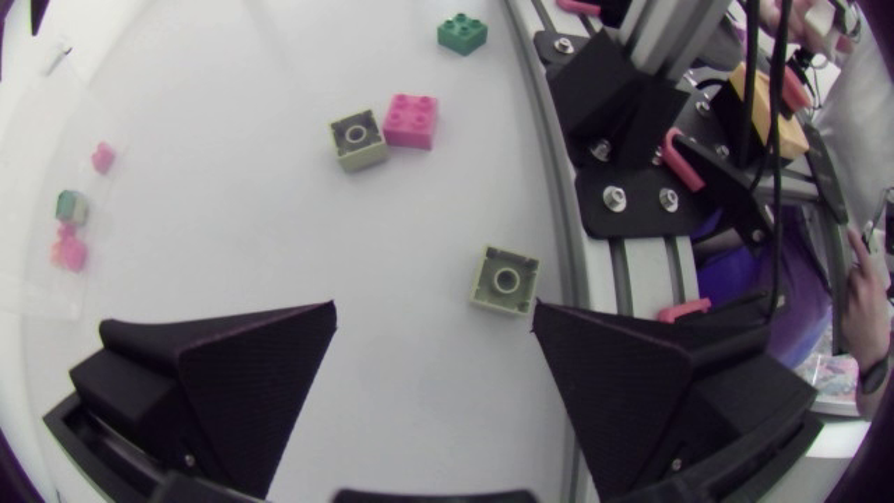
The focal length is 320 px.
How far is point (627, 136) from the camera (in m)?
0.138
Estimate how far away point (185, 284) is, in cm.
18.2
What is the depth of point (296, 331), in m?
0.078
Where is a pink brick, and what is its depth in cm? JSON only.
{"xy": [411, 118], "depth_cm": 19.6}
